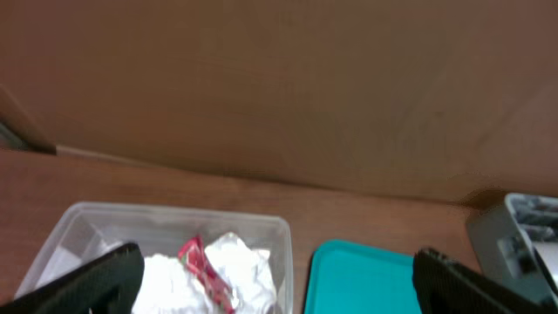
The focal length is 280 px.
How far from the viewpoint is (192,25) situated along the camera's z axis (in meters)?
0.354

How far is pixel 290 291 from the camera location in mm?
362

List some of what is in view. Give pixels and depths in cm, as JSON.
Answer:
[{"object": "brown cardboard wall", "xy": [279, 87], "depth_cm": 41.1}, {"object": "tub", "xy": [174, 217], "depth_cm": 42.0}]

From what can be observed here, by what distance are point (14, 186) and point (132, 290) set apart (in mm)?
630

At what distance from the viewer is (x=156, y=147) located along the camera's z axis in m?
0.552

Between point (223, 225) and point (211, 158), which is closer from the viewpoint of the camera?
point (223, 225)

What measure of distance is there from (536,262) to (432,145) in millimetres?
227

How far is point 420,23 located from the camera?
320mm

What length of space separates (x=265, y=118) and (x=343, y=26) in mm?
185

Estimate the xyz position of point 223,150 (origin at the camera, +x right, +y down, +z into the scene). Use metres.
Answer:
(-0.107, -0.015, 0.536)

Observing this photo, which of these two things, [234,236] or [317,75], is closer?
[317,75]

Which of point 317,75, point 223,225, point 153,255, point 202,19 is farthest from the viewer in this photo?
point 153,255

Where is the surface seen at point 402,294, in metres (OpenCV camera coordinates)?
(0.207, 0.230, 0.475)

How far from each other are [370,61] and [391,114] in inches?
3.96

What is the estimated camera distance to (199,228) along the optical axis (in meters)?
0.445

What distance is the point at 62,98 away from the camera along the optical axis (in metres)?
0.485

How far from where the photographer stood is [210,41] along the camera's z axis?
368 millimetres

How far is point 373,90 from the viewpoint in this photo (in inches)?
15.61
